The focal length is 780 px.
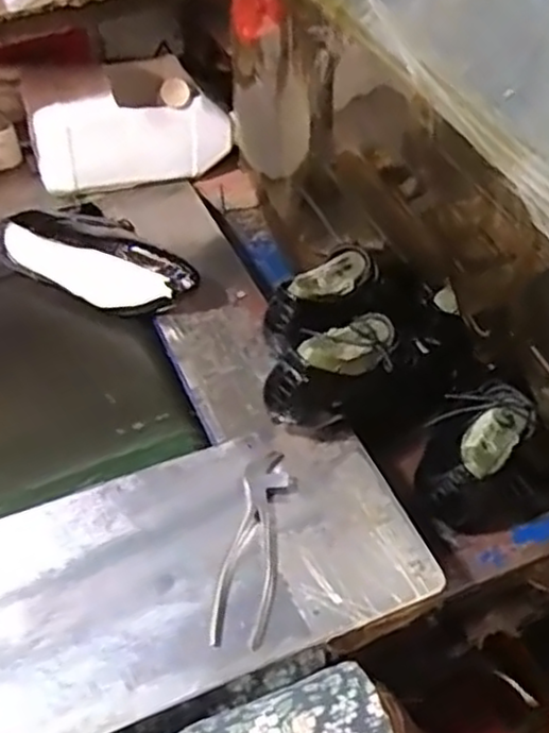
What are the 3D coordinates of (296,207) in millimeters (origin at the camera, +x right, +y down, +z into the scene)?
(30, -212, 1046)

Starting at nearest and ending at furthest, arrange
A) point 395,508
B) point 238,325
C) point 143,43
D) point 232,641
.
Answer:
point 232,641 → point 395,508 → point 238,325 → point 143,43

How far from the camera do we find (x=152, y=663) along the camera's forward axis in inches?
24.37

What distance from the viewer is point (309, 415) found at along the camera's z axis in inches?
29.09

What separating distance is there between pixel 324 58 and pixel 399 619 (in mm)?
634

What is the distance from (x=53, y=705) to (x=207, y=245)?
2.362 ft

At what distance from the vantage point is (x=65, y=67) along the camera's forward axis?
1097 mm

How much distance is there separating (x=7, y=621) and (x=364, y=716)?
0.914 ft

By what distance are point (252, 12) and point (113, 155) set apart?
25.5 centimetres

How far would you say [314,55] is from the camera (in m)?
0.920

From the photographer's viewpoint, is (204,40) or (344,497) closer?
(344,497)

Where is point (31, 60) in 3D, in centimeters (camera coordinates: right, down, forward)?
(-33.0, -41.6, 107.0)

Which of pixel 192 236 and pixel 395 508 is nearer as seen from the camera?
pixel 395 508

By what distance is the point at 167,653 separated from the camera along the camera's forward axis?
62.6cm

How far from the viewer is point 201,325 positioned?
2.955ft

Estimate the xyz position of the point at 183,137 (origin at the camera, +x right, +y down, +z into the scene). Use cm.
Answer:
(-12.1, -30.3, 103.9)

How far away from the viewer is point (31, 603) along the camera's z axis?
602 millimetres

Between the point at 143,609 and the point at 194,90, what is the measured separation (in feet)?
2.233

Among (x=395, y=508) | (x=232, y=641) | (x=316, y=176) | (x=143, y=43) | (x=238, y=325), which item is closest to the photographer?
(x=232, y=641)

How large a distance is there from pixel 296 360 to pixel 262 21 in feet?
1.523

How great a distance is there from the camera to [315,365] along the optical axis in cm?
71.6

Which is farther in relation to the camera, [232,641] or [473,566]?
[473,566]

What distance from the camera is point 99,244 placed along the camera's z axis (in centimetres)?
88.6
